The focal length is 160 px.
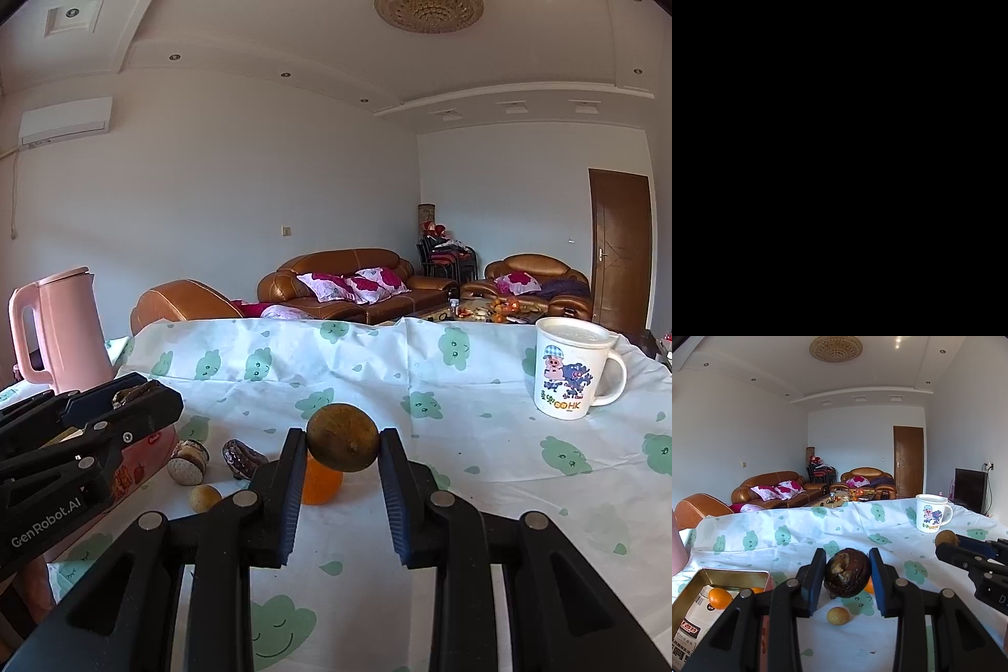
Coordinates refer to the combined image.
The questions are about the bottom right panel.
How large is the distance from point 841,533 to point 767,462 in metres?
3.267

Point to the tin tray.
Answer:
(678, 615)

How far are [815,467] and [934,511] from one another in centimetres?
413.4

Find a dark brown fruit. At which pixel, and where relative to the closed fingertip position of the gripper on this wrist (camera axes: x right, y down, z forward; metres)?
(847, 577), offset (-0.001, 0.006, -0.033)

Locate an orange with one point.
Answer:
(719, 598)

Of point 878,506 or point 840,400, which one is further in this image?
point 840,400

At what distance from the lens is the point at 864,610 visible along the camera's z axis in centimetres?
17.6

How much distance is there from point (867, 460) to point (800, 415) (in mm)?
2438

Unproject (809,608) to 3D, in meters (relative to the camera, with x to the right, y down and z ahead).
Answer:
(-0.016, 0.051, 0.064)

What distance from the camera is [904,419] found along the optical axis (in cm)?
375.5

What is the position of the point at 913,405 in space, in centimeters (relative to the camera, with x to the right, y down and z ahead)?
(205.0, -286.7, 350.7)

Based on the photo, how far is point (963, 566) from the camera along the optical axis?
3.79 inches

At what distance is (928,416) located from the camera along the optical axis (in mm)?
3266

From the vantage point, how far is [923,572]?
9.09 inches

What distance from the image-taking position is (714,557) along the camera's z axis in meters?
0.278

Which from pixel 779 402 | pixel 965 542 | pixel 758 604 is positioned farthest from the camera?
pixel 779 402

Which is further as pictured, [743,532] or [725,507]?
[725,507]

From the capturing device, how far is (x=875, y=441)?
4122 millimetres

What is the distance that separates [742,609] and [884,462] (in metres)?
4.489

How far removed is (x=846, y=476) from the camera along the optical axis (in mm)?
4153
